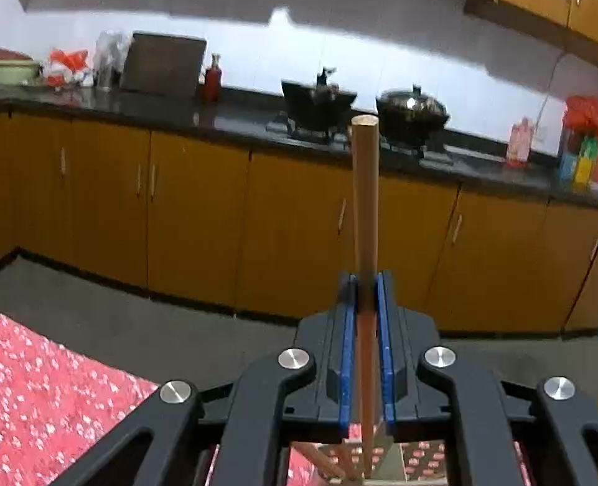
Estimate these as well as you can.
(1) Depth estimate for the spot at pixel (386, 216), please. (in meters)
Solution: Maybe 1.35 m.
(2) How far away does the spot at pixel (170, 407) sit from the point where this was shot? (in meters)
Solution: 0.07 m from the camera.
(3) Give the range difference of the spot at pixel (105, 344) relative to the spot at pixel (458, 361). (in meters)
Solution: The spot at pixel (105, 344) is farther by 1.19 m.
(4) I want to know how far the spot at pixel (566, 195) is from the camera. (in meters)
Solution: Estimated at 1.29 m.
(5) So how far away from us is the spot at pixel (499, 39) in this picture? (in meters)
Solution: The camera is 1.54 m from the spot at pixel (499, 39).
(6) 2 m — is the spot at pixel (189, 263) closer than that to the camera?
Solution: Yes
